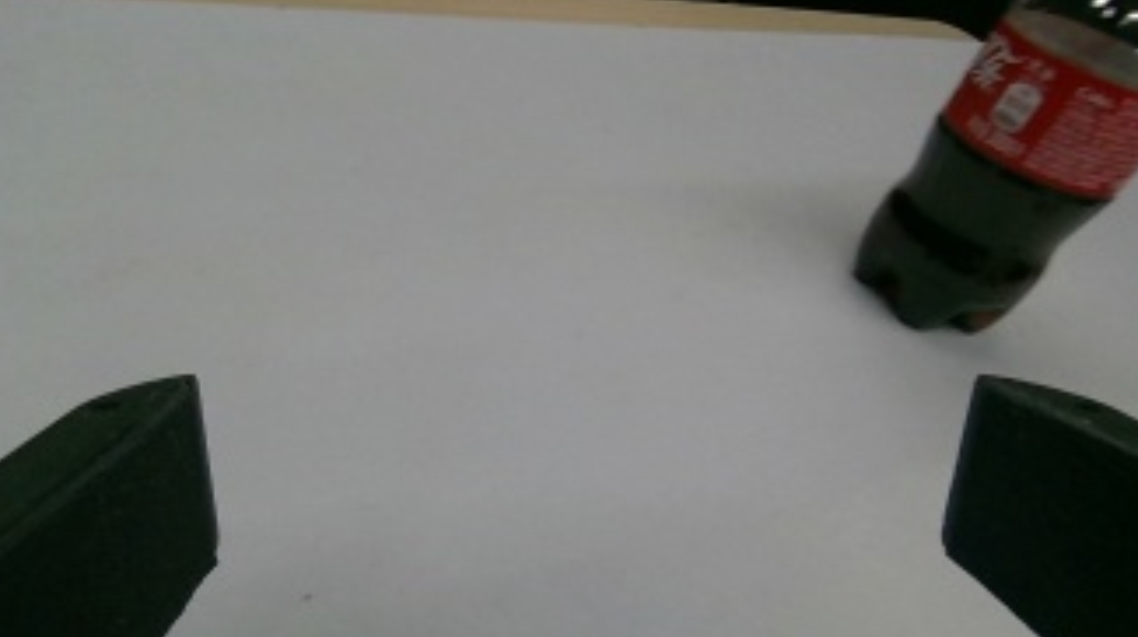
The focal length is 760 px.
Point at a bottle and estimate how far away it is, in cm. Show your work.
Location: (1041, 141)
Edges: (974, 63), (1116, 193)
Apparent size = √((1116 − 974)² + (193 − 63)²) = 193 px
True size ≈ 6.2 cm
Depth = focal length × true size / apparent size = 760 × 6.2 / 193 = 24.4 cm
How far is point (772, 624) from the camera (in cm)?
18.2
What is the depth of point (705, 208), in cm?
29.5
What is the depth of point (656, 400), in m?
0.222
